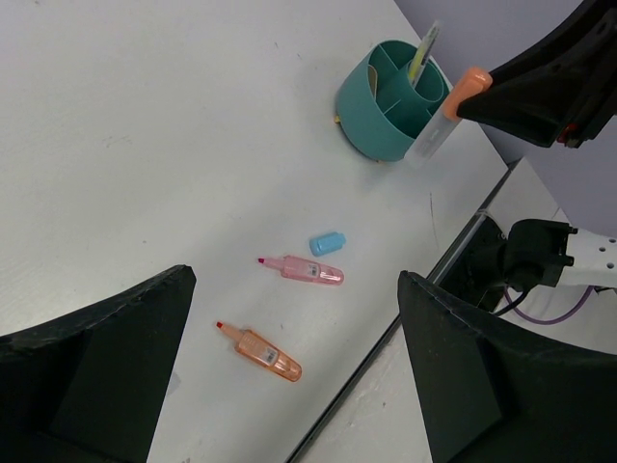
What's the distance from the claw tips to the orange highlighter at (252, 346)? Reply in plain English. The fingertips are 28.7 centimetres from the orange highlighter at (252, 346).
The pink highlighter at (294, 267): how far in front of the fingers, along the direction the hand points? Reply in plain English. 17.7 centimetres along the approach axis.
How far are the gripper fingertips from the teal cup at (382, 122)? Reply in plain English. Estimated at 37.0 centimetres.
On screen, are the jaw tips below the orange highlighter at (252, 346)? No.
